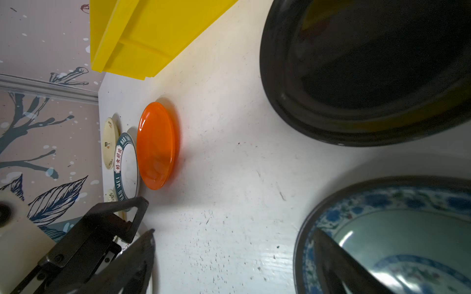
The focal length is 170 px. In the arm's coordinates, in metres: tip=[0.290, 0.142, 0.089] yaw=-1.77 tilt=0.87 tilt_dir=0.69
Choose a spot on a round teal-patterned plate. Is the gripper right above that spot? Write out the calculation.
Round teal-patterned plate: pixel (398, 222)
Where the gripper would land: (292, 207)
Offset right in the image ≈ 0.070 m
Offset up in the image ≈ 0.006 m, ignoring height (the point only appears below the landing spot because of the viewpoint)
Image right, in the arm's axes = (cos(yaw), sin(yaw)) = (cos(-1.77), sin(-1.77)) = (-0.198, -0.980)
Image up, in the arm's axes = (-sin(yaw), cos(yaw)) = (0.980, -0.198)
Move = offset right × image right + offset up × image up = 0.070 × (-0.198, -0.980) + 0.006 × (0.980, -0.198) = (-0.008, -0.070) m
Goal = tip + move = (0.290, 0.142) + (-0.008, -0.070) = (0.282, 0.072) m
Length of the move = √((-0.008)² + (-0.070)²) = 0.070 m
Lined up (within 0.02 m)? 0.070 ≥ 0.02, so no
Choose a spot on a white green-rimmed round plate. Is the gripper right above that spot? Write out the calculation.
White green-rimmed round plate: pixel (126, 177)
Where the gripper would land: (292, 207)
Offset right in the image ≈ -0.443 m
Offset up in the image ≈ -0.017 m, ignoring height (the point only appears above the landing spot because of the viewpoint)
Image right, in the arm's axes = (cos(yaw), sin(yaw)) = (cos(-1.77), sin(-1.77)) = (-0.198, -0.980)
Image up, in the arm's axes = (-sin(yaw), cos(yaw)) = (0.980, -0.198)
Move = offset right × image right + offset up × image up = -0.443 × (-0.198, -0.980) + (-0.017) × (0.980, -0.198) = (0.071, 0.438) m
Goal = tip + move = (0.290, 0.142) + (0.071, 0.438) = (0.361, 0.580) m
Length of the move = √(0.071² + 0.438²) = 0.444 m
Lined up (within 0.02 m)? 0.444 ≥ 0.02, so no
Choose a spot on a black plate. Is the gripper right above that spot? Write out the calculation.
Black plate: pixel (365, 67)
Where the gripper would land: (292, 207)
Offset right in the image ≈ 0.056 m
Offset up in the image ≈ 0.104 m
Image right, in the arm's axes = (cos(yaw), sin(yaw)) = (cos(-1.77), sin(-1.77)) = (-0.198, -0.980)
Image up, in the arm's axes = (-sin(yaw), cos(yaw)) = (0.980, -0.198)
Move = offset right × image right + offset up × image up = 0.056 × (-0.198, -0.980) + 0.104 × (0.980, -0.198) = (0.091, -0.075) m
Goal = tip + move = (0.290, 0.142) + (0.091, -0.075) = (0.381, 0.067) m
Length of the move = √(0.091² + (-0.075)²) = 0.118 m
Lined up (within 0.02 m)? 0.118 ≥ 0.02, so no
